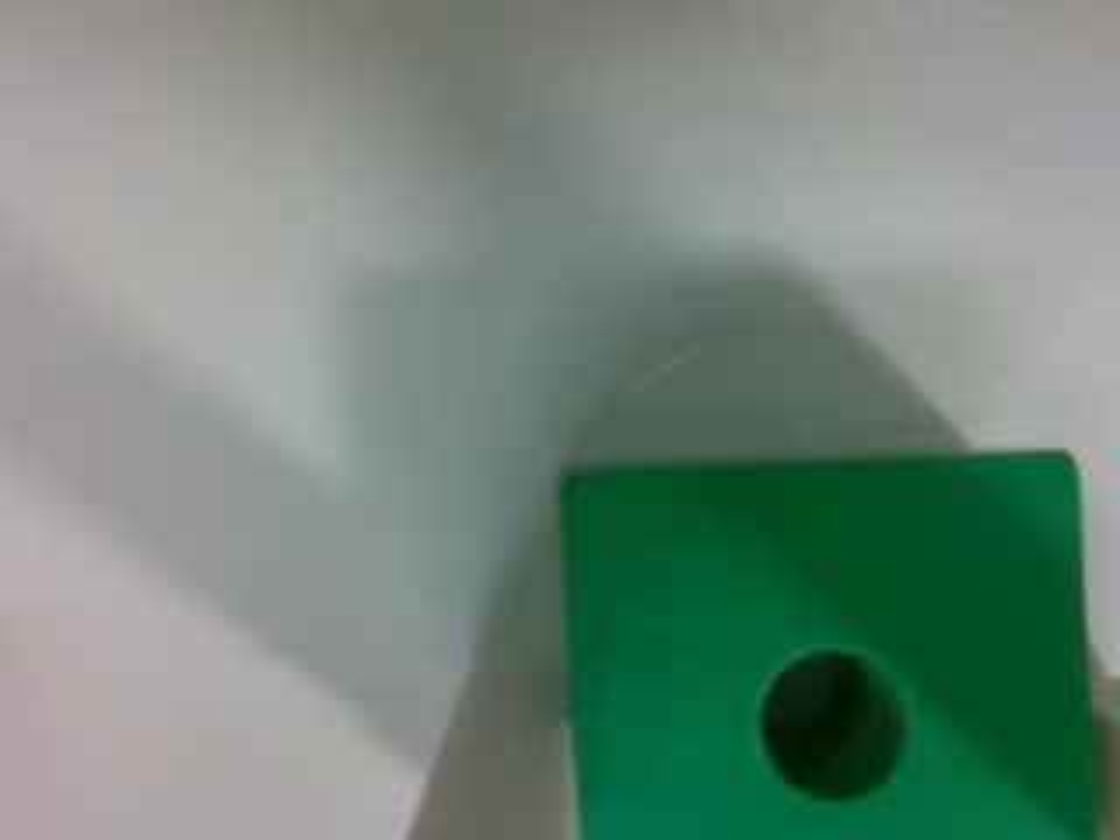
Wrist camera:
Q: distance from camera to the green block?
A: 121mm.
